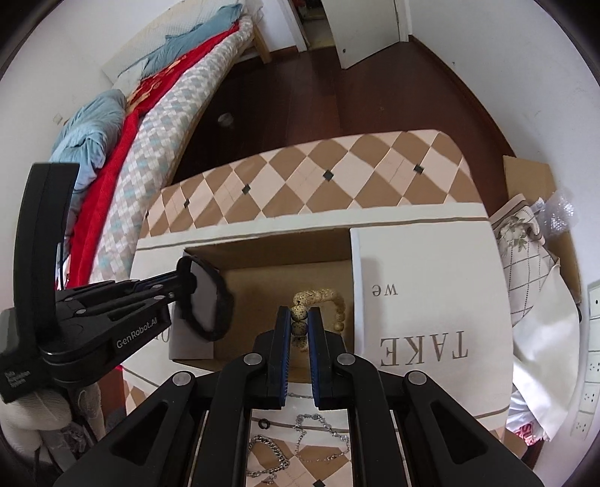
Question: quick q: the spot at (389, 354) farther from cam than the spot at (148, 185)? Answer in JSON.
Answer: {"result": false}

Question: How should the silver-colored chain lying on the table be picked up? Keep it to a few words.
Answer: Gently, without tangling it

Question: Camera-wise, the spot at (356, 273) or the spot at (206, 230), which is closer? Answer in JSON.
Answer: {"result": "spot at (356, 273)"}

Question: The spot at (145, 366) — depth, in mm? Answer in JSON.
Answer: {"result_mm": 277}

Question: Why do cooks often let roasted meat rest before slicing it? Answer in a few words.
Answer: To keep it juicy

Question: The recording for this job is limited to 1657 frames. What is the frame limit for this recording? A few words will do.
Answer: 1657 frames

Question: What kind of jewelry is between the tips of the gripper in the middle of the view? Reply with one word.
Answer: Bracelet

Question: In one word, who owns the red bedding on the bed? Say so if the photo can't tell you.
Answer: Unknown

